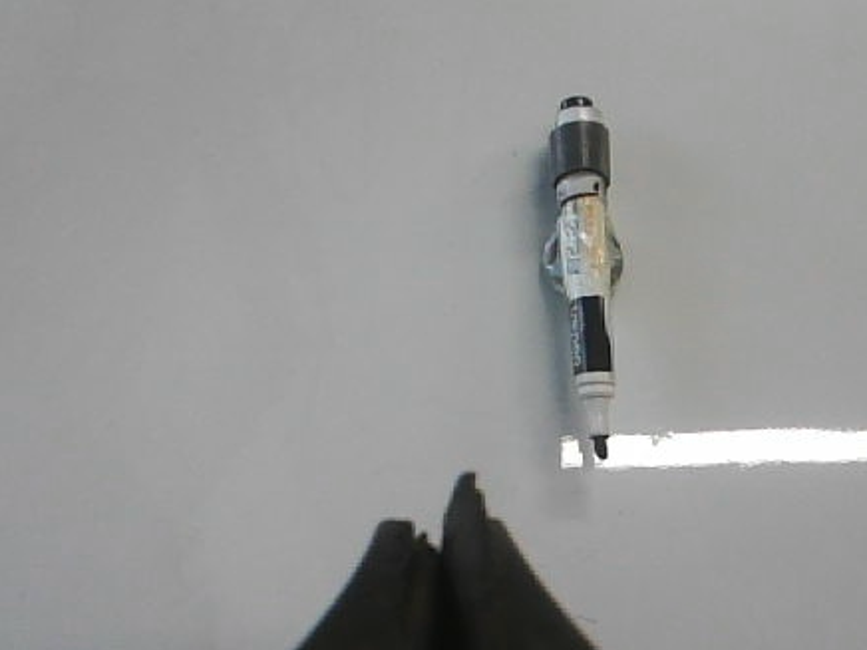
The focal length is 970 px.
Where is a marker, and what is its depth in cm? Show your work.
Pixel: (583, 251)
Edge pixels: (582, 98), (582, 412)
Size in the image = 412 - 98 = 314 px
Actual size ~ 11.7 cm
Depth = focal length * actual size / size in the image = 970 * 11.7 / 314 = 36.1 cm
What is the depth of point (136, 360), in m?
0.383
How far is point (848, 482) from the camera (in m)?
0.357
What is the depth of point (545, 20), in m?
0.398
